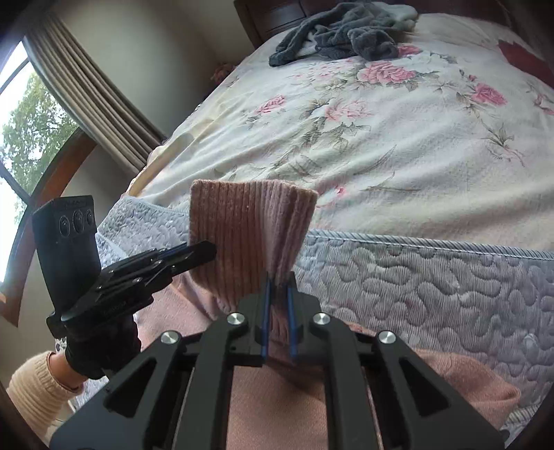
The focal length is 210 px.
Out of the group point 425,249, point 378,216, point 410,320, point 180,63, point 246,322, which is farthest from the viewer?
point 180,63

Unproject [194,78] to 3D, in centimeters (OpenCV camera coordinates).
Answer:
(-65.1, -115.8, 125.9)

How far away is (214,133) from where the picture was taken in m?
0.557

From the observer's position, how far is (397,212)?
0.210 meters

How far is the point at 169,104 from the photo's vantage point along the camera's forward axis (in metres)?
1.146

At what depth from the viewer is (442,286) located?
0.145m

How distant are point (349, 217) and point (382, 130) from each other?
0.169 meters

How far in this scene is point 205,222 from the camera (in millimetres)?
171

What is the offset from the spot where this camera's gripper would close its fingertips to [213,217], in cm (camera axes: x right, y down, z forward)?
(-5.4, -4.4, 3.9)

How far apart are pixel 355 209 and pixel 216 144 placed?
409mm

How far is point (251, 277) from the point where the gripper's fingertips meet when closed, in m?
0.030

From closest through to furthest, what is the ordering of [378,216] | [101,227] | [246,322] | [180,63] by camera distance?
1. [246,322]
2. [378,216]
3. [101,227]
4. [180,63]

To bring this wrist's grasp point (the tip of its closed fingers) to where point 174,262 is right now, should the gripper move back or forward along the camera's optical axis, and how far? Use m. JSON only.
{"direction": "forward", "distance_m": 0.021}

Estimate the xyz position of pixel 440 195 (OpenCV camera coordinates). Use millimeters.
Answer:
(187, -36, 188)

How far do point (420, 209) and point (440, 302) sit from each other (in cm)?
10.4

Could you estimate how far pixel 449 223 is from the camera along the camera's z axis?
16.8 centimetres

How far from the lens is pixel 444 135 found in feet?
0.708

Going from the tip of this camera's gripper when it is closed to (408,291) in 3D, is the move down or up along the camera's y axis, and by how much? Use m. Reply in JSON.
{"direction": "down", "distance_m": 0.024}

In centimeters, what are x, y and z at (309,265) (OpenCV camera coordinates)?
(3.6, 4.4, 23.9)

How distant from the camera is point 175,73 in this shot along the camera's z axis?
112.5cm

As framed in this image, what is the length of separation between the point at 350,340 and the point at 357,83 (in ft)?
1.669

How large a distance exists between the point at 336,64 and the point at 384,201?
1.675ft

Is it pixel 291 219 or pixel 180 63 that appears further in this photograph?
pixel 180 63

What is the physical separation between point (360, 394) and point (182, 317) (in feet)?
0.900

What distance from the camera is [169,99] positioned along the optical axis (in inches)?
44.79

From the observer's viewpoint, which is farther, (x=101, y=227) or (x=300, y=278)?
(x=101, y=227)

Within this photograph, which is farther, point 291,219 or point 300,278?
point 300,278
